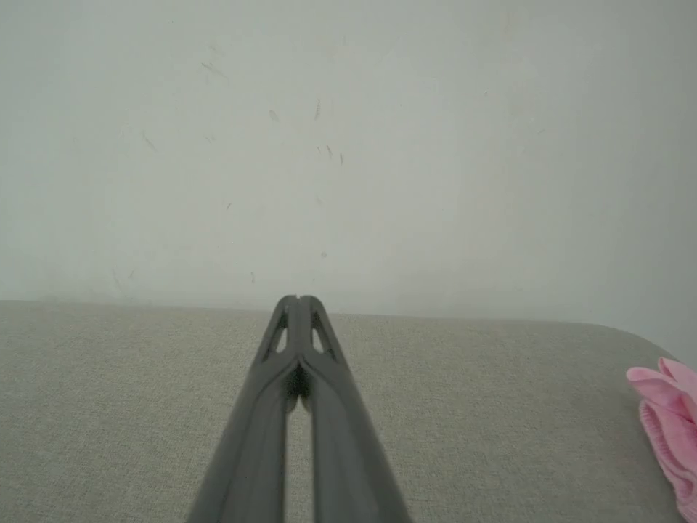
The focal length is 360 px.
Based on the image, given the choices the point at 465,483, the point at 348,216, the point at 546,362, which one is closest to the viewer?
the point at 465,483

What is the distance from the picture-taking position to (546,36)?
453mm

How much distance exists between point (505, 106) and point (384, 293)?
0.322 metres

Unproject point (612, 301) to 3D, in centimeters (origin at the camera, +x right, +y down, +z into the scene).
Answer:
(41.7, 6.3, 61.9)

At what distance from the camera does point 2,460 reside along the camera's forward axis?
0.779ft

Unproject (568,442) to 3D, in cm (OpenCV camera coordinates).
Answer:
(17.8, 14.8, 31.2)

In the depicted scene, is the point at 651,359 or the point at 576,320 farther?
the point at 576,320

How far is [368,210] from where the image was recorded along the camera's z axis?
0.554m

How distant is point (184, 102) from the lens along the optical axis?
1.591ft

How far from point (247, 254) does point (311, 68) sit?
0.299 m

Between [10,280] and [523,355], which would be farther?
[10,280]

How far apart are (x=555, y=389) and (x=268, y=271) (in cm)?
42.4

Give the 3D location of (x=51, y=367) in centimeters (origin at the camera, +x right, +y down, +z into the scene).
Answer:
(-31.4, 11.4, 33.9)

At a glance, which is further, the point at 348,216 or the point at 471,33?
the point at 348,216

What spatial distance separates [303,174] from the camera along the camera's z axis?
530 mm

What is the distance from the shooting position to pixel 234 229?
0.572m

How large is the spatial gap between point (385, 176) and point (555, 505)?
40.6 cm

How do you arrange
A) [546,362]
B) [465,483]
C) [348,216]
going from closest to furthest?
[465,483]
[546,362]
[348,216]

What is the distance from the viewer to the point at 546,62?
466mm

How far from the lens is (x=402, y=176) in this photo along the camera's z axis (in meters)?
0.530

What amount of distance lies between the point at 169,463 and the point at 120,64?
516 millimetres

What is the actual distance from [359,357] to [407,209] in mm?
250

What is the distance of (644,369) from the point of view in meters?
0.314
